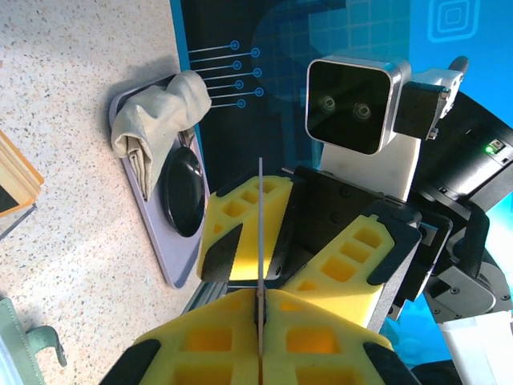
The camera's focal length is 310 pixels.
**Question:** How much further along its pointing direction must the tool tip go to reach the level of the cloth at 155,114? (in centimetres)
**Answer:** 32.3

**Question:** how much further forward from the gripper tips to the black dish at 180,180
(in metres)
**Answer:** 0.396

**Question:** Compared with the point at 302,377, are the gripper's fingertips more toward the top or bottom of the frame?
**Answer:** top

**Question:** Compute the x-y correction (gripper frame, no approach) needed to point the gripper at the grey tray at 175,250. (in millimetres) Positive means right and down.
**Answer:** (-139, 239)

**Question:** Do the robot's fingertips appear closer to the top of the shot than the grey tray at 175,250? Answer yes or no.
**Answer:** no

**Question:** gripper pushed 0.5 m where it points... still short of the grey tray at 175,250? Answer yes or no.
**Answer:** no

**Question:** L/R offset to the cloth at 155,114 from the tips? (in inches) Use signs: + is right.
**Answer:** -5.3

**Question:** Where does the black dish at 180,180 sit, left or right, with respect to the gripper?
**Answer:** left

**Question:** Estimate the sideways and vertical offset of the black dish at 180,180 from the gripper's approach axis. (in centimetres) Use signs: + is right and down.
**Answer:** (-13.3, 14.4)

